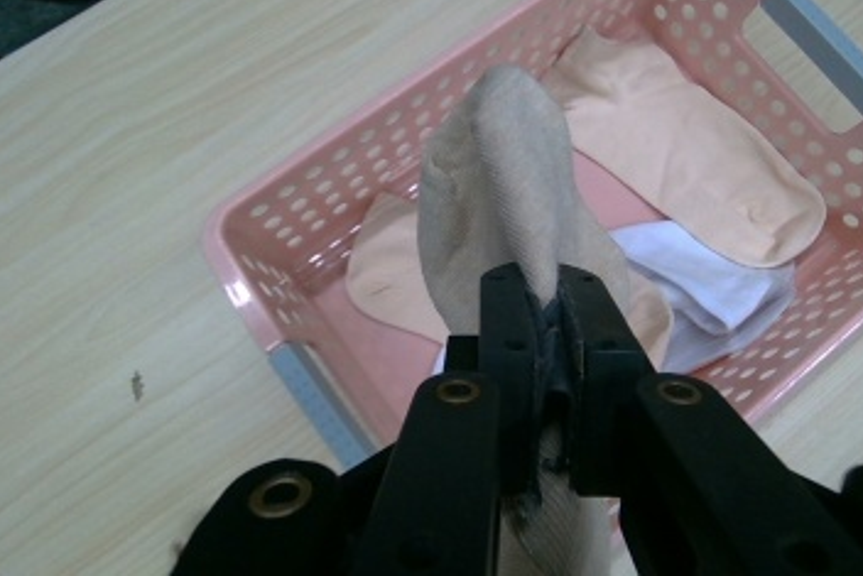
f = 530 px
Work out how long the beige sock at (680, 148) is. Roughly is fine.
Around 18 cm.
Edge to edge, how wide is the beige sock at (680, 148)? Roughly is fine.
Around 8 cm.
